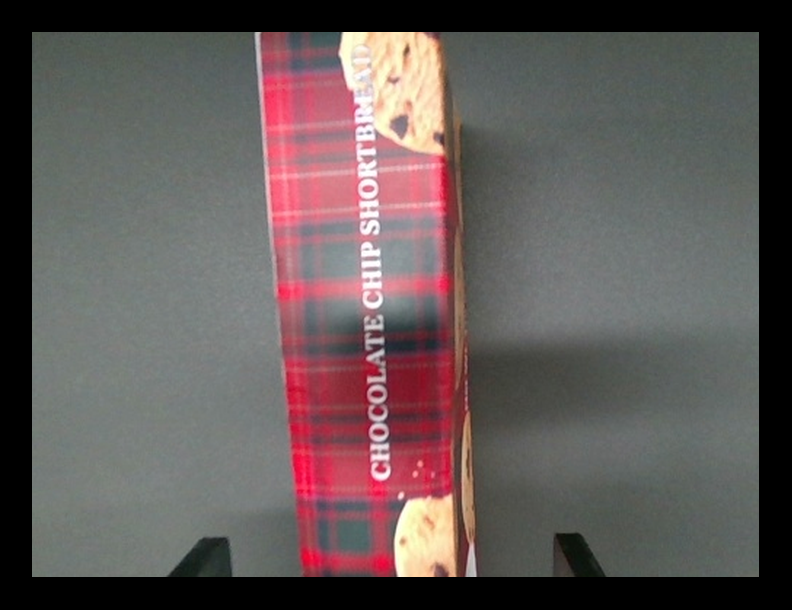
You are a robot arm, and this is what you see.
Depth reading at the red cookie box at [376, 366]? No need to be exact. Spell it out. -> Twelve centimetres.
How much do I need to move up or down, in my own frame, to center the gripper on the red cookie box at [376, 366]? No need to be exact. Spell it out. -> Six centimetres up.
